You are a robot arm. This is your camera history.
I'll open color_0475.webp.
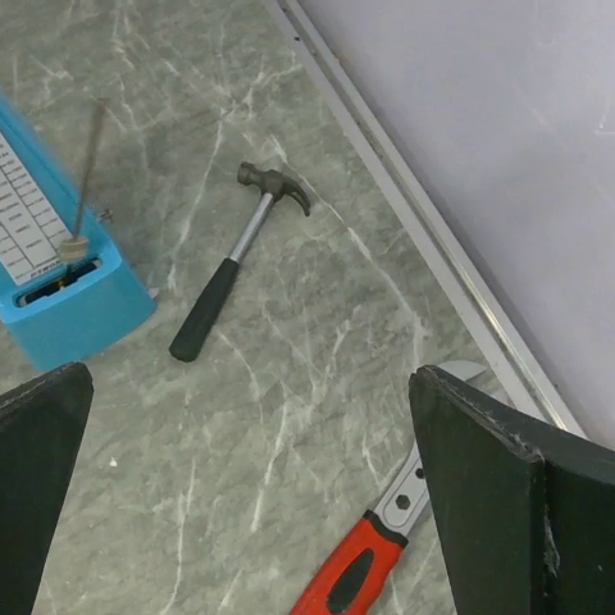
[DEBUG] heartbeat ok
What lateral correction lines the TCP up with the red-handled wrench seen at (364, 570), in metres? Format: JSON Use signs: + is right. {"right_m": 0.059}
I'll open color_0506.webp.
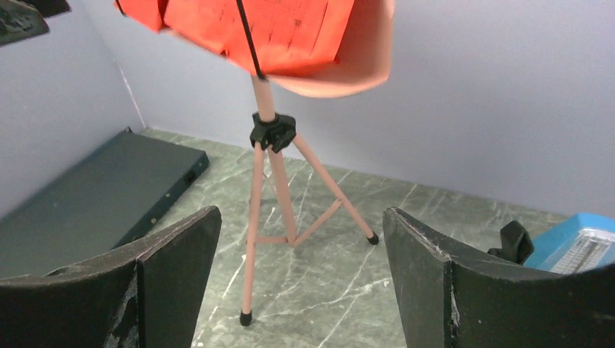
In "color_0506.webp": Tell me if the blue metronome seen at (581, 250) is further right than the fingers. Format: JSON {"estimate": true}
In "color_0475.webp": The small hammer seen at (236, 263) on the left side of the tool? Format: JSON {"estimate": true}
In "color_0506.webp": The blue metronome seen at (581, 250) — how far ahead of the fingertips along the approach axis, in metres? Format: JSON {"estimate_m": 0.091}
